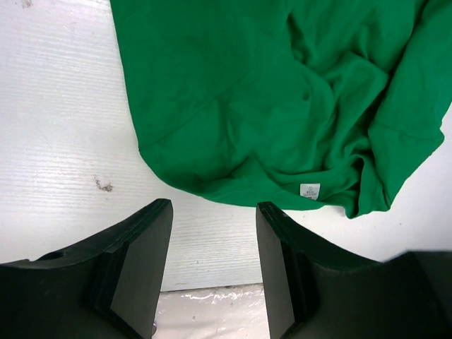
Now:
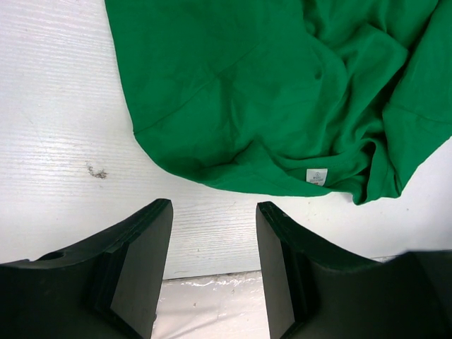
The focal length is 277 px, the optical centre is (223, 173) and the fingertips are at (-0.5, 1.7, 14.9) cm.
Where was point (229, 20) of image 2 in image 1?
[225, 49]
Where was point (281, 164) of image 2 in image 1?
[275, 179]
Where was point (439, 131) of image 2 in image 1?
[421, 147]
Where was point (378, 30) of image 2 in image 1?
[359, 57]
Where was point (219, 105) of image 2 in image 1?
[217, 124]
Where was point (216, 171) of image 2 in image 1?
[214, 184]
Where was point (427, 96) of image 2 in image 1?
[408, 115]
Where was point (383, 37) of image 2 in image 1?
[364, 63]
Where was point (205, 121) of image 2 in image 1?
[204, 138]
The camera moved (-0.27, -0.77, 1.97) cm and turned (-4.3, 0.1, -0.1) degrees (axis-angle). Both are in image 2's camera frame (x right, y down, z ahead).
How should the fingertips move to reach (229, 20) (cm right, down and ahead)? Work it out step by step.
In image 1: (225, 49)
Lens distortion: small
With the camera's turn undone = (225, 49) rotated by (4.3, -0.1, 0.1) degrees = (225, 23)
Shift in x = 225 − 229 = -4 px, too small to triangulate
Depth ≈ 21.7 cm
Right of the camera ≈ 0.4 cm
Down from the camera ≈ -12.2 cm
Offset = (right, down, depth) − fingertips = (0.4, -12.2, 21.7) − (-0.5, 1.7, 14.9) = (0.9, -13.9, 6.8) cm
Would closing now pinch that exact spot? no
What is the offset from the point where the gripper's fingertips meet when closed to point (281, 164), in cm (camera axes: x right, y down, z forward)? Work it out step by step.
In image 1: (275, 179)
Lens distortion: small
With the camera's turn undone = (275, 179) rotated by (4.3, -0.1, 0.1) degrees = (275, 158)
Shift in x = 275 − 281 = -6 px, too small to triangulate
Depth ≈ 29.8 cm
Right of the camera = (x − centre x) × depth ÷ focal length = (281 − 223) × 29.8 ÷ 277 = 6.2 cm
Down from the camera = (y − centre y) × depth ÷ focal length = (164 − 173) × 29.8 ÷ 277 = -1.0 cm
Offset = (right, down, depth) − fingertips = (6.2, -1.0, 29.8) − (-0.5, 1.7, 14.9) = (6.7, -2.7, 14.9) cm
Would closing now pinch that exact spot? no
